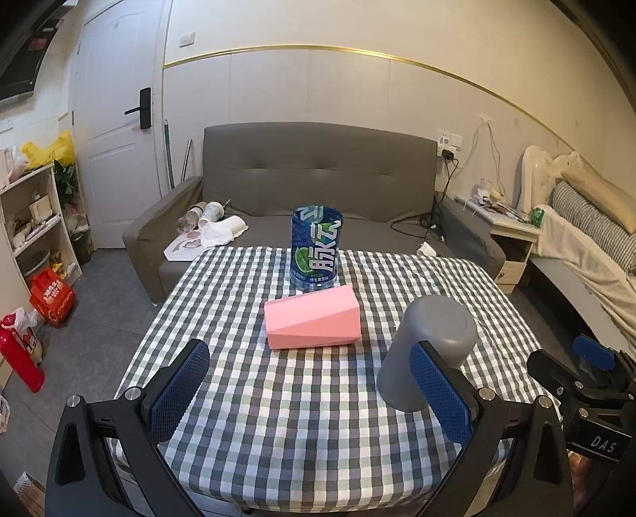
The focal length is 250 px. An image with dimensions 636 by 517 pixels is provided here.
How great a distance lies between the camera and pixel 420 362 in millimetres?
99

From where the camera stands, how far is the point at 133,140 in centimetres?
102.0

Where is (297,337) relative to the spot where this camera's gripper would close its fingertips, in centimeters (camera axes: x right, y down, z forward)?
(-1.1, 3.1, 11.1)

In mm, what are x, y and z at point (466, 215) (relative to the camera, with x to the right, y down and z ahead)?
(728, -262, 939)

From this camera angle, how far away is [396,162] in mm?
1029

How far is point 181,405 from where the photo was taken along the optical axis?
0.244 feet

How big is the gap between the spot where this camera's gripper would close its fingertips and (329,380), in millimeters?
131

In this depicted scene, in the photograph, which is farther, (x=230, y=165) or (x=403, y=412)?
(x=230, y=165)

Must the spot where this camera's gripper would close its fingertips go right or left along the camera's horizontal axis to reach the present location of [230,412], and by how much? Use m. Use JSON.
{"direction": "left", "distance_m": 0.073}

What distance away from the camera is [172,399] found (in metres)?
0.07

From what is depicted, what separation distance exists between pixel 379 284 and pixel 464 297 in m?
0.16

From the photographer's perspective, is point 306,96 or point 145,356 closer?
point 145,356

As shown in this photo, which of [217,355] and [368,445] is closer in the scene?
[368,445]

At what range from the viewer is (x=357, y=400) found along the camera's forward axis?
8.43 inches

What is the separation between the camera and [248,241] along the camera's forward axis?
90.9 cm

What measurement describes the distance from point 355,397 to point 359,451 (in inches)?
2.29

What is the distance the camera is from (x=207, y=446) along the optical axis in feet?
0.53

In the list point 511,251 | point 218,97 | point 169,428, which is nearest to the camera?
point 169,428

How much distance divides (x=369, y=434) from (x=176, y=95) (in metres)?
1.51

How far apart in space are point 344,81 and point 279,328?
47.53 inches

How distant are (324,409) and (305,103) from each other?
122.4cm

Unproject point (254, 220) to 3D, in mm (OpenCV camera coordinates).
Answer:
(-248, -236, 1081)

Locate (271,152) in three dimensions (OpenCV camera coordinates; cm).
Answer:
(-17.3, -55.1, 102.7)

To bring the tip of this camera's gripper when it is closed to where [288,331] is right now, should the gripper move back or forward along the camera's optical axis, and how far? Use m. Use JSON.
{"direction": "forward", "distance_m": 0.108}

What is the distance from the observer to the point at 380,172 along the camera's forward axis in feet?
3.45

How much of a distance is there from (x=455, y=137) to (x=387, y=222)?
0.66 m

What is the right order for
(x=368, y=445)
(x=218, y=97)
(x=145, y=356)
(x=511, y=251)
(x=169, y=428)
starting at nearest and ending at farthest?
1. (x=169, y=428)
2. (x=368, y=445)
3. (x=145, y=356)
4. (x=218, y=97)
5. (x=511, y=251)
